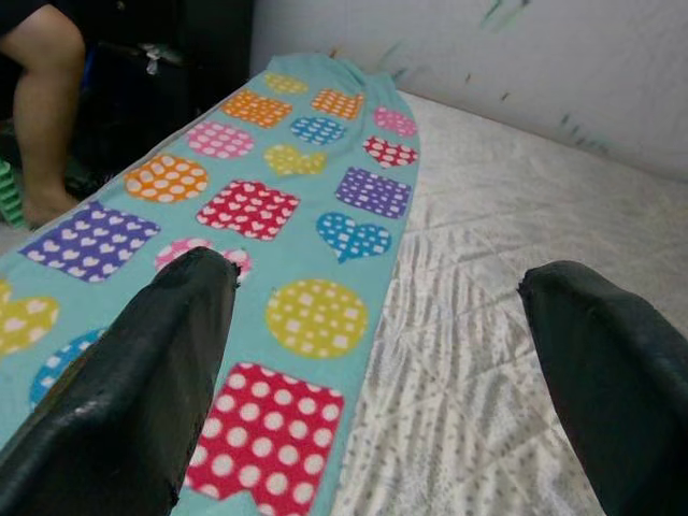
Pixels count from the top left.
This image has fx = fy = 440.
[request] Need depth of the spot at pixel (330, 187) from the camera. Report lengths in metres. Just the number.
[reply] 0.797
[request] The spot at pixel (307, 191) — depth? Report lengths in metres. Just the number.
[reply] 0.769
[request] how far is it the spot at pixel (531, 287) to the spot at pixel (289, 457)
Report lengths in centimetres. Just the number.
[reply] 39.0
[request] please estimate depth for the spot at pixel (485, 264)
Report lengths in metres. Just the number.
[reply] 0.727
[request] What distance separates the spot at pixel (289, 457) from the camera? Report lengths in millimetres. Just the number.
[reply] 426
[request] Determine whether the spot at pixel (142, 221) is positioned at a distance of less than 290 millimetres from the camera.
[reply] no
